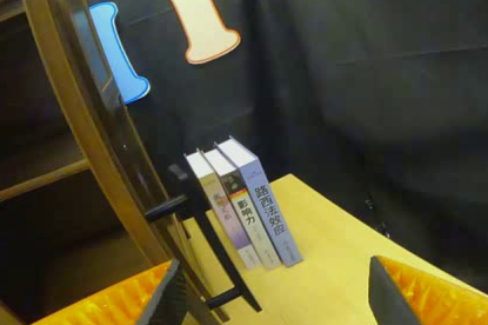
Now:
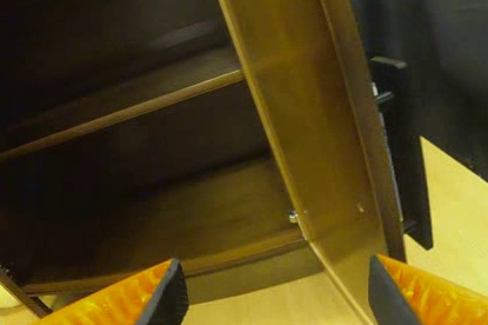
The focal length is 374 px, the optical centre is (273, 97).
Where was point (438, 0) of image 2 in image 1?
[318, 53]
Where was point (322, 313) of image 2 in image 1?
out of view
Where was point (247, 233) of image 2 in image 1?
hidden
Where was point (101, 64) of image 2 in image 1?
out of view
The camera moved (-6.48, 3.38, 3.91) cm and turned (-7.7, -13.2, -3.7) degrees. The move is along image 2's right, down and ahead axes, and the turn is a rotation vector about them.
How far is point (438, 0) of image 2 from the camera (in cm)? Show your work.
Match in image 1: (318, 53)
Lens distortion: too large to triangulate
Estimated depth ≈ 81.5 cm
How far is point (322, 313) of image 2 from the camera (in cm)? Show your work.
Match in image 1: out of view, so can't triangulate
Estimated depth ≈ 42.2 cm
